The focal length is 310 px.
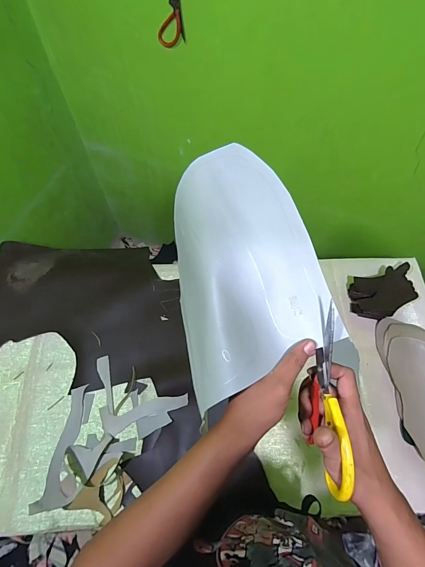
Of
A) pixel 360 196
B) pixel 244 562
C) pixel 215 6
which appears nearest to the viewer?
pixel 244 562

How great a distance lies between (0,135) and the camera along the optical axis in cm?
88.7

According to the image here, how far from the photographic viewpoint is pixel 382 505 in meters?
0.310

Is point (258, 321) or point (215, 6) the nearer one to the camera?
point (258, 321)

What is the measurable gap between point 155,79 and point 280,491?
1095mm

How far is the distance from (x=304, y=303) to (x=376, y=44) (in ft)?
2.416

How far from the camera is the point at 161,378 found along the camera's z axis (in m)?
0.737

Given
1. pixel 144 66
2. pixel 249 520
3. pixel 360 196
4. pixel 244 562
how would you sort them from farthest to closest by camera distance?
pixel 360 196 → pixel 144 66 → pixel 249 520 → pixel 244 562

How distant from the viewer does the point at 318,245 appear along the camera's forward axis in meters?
1.184

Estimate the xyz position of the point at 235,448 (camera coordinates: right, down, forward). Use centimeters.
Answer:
(2.5, 17.6, 33.3)

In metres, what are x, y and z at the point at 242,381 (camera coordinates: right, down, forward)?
(0.032, 0.105, 0.334)

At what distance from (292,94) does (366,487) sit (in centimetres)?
93.6

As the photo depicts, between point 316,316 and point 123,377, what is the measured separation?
0.538 metres

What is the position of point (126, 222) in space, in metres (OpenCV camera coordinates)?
(-0.449, -0.320, 1.620)

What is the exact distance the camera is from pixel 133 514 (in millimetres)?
343

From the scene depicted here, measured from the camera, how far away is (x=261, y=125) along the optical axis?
0.960 metres

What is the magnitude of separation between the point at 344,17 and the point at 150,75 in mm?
516

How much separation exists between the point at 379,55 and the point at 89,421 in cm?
108.8

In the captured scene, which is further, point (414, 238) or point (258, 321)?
point (414, 238)

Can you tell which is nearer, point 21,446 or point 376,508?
point 376,508

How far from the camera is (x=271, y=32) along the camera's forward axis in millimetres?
778

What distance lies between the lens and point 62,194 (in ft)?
3.968

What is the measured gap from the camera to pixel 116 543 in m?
0.328
